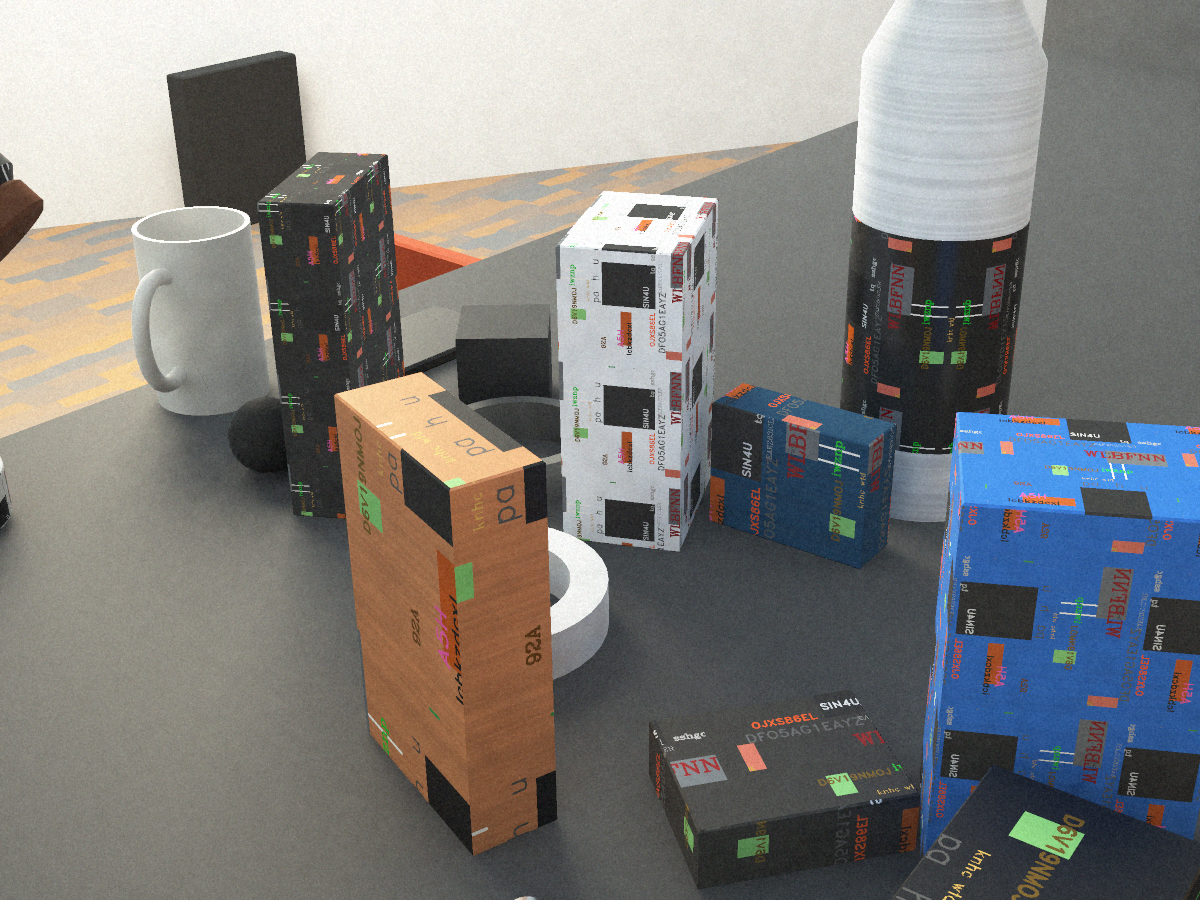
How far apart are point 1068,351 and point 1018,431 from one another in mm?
503

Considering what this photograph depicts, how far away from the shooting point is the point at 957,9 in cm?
70.2

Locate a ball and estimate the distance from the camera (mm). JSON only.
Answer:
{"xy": [259, 435], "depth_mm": 839}

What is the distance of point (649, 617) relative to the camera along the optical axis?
2.384 feet

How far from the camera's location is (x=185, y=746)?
25.31 inches

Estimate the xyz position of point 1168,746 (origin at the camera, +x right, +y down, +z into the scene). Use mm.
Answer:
(191, 100, 514)

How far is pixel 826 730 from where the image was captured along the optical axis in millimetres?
602

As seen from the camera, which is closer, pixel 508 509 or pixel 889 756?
pixel 508 509

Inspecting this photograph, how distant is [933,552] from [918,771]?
7.04 inches

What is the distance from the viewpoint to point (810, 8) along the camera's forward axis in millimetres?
4281

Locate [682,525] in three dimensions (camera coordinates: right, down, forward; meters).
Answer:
(0.042, 0.039, 0.780)

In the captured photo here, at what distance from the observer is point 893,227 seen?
74.5 centimetres

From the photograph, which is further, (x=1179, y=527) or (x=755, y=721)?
(x=755, y=721)

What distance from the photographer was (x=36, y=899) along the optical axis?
1.846ft

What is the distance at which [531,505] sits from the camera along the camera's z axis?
53.1 centimetres

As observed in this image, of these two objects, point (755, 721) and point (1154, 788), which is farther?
point (755, 721)

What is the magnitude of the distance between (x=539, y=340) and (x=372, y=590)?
326 millimetres

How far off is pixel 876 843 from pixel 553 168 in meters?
3.769
